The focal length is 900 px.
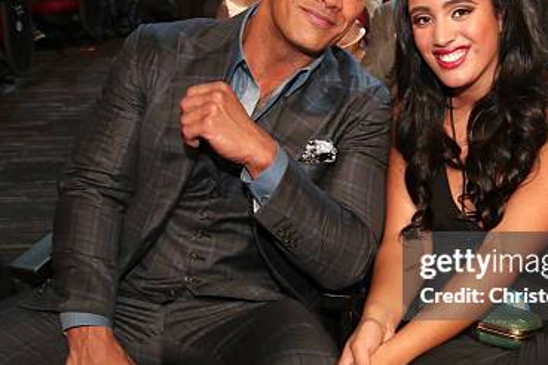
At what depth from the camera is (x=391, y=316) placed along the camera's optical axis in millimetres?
1637

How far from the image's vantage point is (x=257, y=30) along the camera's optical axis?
1.82m

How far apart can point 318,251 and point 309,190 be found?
0.11 meters

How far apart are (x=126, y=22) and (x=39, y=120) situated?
8.29 feet

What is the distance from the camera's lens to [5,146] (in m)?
4.44

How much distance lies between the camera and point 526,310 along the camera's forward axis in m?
1.61

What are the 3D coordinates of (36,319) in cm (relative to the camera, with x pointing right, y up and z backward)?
(-44, -25, -169)

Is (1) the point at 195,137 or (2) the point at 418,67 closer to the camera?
(1) the point at 195,137

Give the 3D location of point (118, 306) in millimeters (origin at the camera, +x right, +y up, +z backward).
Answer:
(-302, -241, -1769)

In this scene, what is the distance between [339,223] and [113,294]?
44 centimetres

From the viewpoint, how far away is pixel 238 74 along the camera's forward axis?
1804mm

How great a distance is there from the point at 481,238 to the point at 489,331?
0.22 m

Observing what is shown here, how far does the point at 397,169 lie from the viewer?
72.1 inches

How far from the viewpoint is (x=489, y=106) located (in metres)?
1.76

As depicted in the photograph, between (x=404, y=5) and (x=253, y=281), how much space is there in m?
0.63

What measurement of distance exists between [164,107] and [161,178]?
0.45 ft

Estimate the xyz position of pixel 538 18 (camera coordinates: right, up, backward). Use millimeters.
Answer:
(517, 321, -1736)

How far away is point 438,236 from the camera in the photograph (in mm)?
1772

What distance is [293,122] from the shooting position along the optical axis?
5.67 ft
